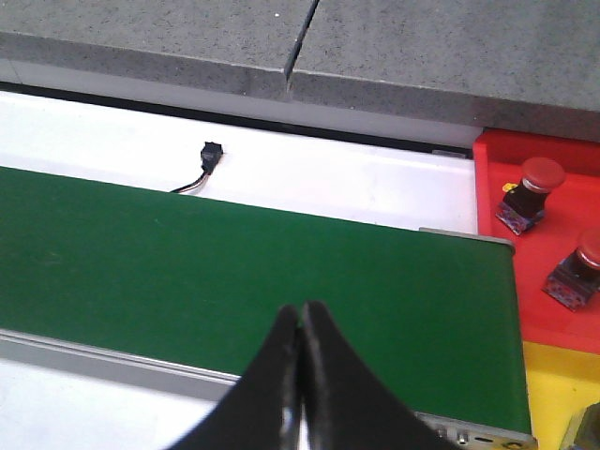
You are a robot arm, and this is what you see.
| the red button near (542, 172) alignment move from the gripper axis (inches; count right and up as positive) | [+8.5, -1.6] |
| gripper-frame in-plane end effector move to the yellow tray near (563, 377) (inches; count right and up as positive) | [+8.4, -7.4] |
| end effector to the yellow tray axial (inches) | 8.4 |
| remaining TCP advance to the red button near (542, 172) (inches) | 12.2 |
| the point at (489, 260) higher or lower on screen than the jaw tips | higher |
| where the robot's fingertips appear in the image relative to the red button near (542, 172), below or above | below |
